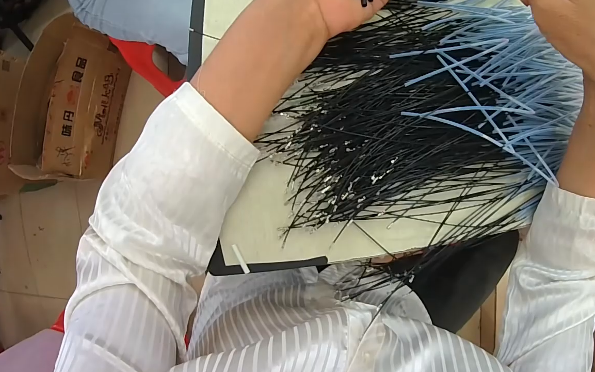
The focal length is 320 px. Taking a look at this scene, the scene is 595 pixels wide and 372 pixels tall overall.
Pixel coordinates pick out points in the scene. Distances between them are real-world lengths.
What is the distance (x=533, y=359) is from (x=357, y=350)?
15.0 centimetres

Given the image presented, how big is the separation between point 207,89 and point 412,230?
0.184m

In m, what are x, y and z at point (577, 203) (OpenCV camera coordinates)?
(0.207, 0.014, 0.169)

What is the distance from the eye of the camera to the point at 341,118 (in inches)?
8.87

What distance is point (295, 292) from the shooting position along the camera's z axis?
34.6 cm

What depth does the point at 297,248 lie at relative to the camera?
9.74 inches

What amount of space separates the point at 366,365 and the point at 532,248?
0.615 feet

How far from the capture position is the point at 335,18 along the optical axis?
0.178m

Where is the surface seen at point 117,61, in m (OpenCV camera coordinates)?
(-0.693, -0.438, 0.969)

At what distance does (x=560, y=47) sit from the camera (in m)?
0.124

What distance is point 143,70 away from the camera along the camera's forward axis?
28.07 inches

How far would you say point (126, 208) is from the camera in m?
0.198

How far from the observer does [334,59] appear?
23.6cm

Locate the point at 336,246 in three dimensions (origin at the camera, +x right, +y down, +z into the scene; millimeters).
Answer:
(30, 48, 246)

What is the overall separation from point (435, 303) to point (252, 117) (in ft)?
1.381

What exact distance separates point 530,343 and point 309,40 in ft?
0.958

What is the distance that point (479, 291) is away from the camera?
0.448 meters
